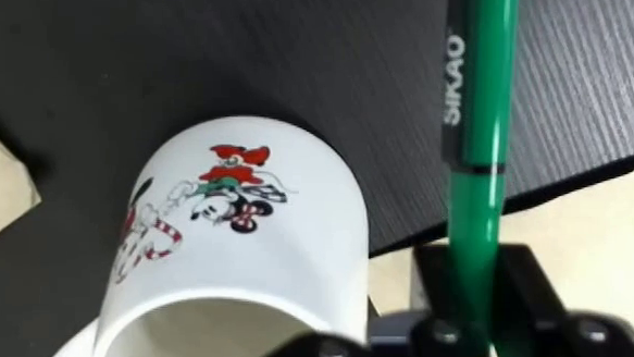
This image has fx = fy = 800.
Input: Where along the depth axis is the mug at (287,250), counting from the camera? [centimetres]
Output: 25.1
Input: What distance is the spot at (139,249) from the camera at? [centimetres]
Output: 26.3
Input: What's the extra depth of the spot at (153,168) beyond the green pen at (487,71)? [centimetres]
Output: 16.0
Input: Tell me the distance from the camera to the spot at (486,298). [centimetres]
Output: 15.8
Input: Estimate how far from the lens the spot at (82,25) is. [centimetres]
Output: 30.0
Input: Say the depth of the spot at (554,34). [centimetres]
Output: 29.8
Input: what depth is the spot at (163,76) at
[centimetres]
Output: 31.0
